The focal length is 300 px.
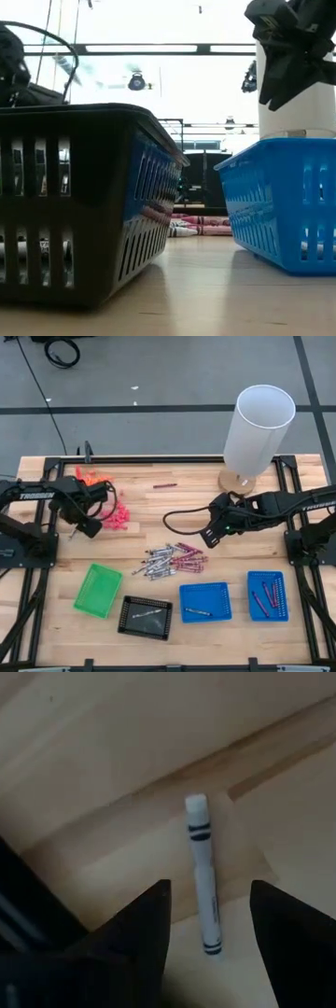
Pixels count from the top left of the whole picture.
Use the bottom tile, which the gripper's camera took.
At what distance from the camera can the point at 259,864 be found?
0.123 m

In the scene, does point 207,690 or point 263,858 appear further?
point 263,858

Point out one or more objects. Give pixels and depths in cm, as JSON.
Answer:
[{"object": "white crayon", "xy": [201, 849], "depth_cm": 12.5}]

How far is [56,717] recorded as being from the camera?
11.3 centimetres

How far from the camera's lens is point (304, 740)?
9.8cm

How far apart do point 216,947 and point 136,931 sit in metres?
0.091

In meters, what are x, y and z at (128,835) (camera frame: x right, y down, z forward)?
(-0.017, -0.002, 0.130)

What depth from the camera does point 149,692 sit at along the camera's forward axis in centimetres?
10.2

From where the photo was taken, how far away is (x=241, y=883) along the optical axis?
129 millimetres

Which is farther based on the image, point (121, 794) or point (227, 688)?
point (121, 794)

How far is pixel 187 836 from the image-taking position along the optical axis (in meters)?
0.124

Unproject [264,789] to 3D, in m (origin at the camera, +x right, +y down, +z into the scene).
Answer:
(0.035, -0.018, 0.108)

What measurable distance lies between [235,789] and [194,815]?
1.9 centimetres

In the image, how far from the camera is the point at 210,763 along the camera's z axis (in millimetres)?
108

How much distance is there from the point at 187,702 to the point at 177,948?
0.115 m

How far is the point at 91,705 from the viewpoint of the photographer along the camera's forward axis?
10.9 centimetres

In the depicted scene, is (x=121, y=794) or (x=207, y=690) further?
(x=121, y=794)

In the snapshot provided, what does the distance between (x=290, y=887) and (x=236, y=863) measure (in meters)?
0.025
